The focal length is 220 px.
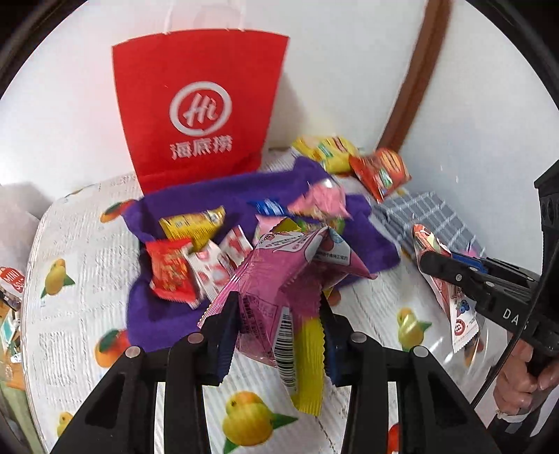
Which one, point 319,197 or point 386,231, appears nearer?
point 319,197

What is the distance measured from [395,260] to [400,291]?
53 mm

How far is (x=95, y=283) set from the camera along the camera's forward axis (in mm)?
216

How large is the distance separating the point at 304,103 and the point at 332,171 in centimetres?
17.8

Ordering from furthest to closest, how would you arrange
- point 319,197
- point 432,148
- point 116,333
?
point 432,148, point 319,197, point 116,333

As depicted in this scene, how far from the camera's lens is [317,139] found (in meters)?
0.431

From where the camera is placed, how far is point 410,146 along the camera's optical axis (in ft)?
1.783

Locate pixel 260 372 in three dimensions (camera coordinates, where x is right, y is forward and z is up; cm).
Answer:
(-1.7, 19.8, -13.7)

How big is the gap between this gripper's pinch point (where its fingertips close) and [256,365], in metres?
0.121

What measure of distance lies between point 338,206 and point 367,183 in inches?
6.86

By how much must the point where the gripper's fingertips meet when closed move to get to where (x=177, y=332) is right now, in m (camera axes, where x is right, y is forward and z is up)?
(-0.097, 0.053, -0.054)

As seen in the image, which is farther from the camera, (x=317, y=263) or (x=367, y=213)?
(x=367, y=213)

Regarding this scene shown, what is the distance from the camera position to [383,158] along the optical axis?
17.03 inches

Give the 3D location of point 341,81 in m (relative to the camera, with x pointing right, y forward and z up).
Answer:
(0.157, 0.393, 0.389)

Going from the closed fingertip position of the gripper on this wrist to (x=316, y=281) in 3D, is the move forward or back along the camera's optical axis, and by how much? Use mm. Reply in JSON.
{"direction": "back", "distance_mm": 34}

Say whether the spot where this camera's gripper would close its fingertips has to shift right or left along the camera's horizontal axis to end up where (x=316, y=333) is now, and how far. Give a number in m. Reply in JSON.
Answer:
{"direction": "right", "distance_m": 0.017}

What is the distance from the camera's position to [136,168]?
10.64 inches

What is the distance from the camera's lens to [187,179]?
0.334 meters

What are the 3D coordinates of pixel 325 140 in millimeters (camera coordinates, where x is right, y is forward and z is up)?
(112, 439, 231)

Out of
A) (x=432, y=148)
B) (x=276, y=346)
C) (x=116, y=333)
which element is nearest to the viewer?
(x=276, y=346)

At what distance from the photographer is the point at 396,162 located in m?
0.450

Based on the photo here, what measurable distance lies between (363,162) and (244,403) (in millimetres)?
473

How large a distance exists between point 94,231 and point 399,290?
50.4cm

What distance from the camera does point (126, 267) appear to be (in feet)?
0.796

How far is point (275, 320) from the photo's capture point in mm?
80

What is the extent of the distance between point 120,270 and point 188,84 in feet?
0.861

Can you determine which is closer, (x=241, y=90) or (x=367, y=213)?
(x=241, y=90)
